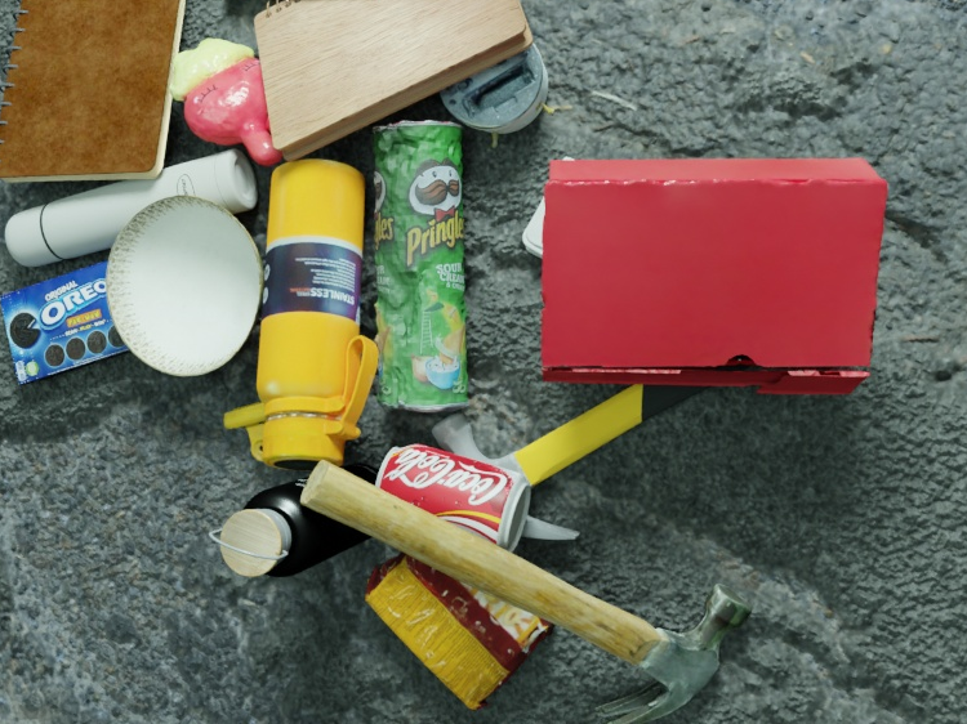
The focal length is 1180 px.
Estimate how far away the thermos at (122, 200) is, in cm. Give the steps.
Edge pixels: (6, 245), (254, 175)
Physical size across the view ≈ 22.0 cm
Size in the image = √((254 − 6)² + (245 − 175)²) = 258 px
Depth = focal length × physical size ÷ size in the image = 1180 × 22.0 ÷ 258 = 100.6 cm
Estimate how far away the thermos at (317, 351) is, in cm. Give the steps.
Edge pixels: (317, 160), (317, 460)
Physical size across the view ≈ 22.9 cm
Size in the image = 460 − 160 = 300 px
Depth = focal length × physical size ÷ size in the image = 1180 × 22.9 ÷ 300 = 90.1 cm
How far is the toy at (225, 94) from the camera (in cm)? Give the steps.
Edge pixels: (178, 53), (279, 162)
Physical size across the view ≈ 12.2 cm
Size in the image = √((279 − 178)² + (162 − 53)²) = 149 px
Depth = focal length × physical size ÷ size in the image = 1180 × 12.2 ÷ 149 = 96.6 cm
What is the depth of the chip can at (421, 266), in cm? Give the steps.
Edge pixels: (417, 121), (421, 411)
Physical size across the view ≈ 22.6 cm
Size in the image = √((421 − 417)² + (411 − 121)²) = 290 px
Depth = focal length × physical size ÷ size in the image = 1180 × 22.6 ÷ 290 = 92.0 cm
